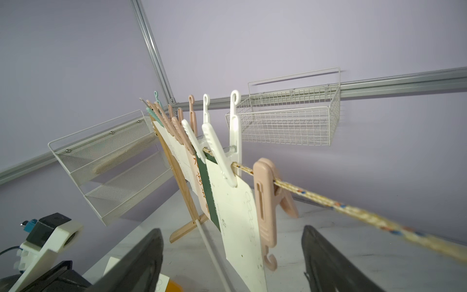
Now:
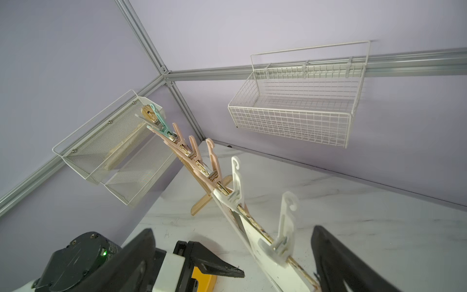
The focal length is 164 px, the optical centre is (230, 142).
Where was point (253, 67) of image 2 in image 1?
[250, 95]
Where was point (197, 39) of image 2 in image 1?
[205, 74]
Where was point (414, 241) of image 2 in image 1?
[424, 279]
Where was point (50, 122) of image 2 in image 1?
[57, 119]
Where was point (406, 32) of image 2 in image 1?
[364, 63]
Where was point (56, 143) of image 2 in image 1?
[53, 140]
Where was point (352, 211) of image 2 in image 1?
[350, 244]
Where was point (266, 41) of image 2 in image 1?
[260, 73]
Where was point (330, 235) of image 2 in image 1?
on the gripper
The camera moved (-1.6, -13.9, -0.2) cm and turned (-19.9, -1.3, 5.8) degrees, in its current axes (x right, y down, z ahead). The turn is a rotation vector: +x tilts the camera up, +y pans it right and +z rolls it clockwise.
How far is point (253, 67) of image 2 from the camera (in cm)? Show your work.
Same point in image 1: (250, 95)
Lens distortion: small, but non-square pixels can throw off triangulation
Depth ≈ 48.2 cm
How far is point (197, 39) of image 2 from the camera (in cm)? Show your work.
Same point in image 1: (205, 74)
Lens distortion: small, but non-square pixels can throw off triangulation
Depth ≈ 54.4 cm
